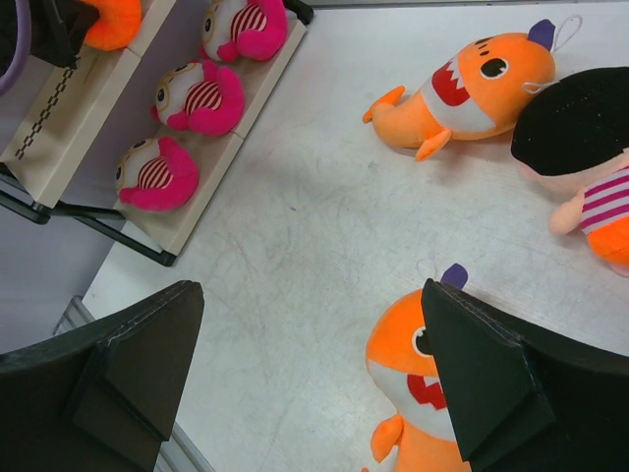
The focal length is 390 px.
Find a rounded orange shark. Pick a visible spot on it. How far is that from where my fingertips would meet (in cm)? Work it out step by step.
Where the fingertips would meet: pixel (304, 283), depth ≈ 14.9 cm
Rounded orange shark: pixel (475, 97), depth ≈ 37.1 cm
Forward = object depth - fingertip depth = 37.1 - 14.9 = 22.2 cm
Right of the fingertips ≈ 16.0 cm
Down from the fingertips ≈ -15.1 cm
Distance = √(forward² + right² + down²) = √(22.2² + 16.0² + (-15.1)²) = 31.3 cm
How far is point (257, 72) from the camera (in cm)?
67.0
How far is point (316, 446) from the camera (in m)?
0.424
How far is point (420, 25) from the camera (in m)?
0.555
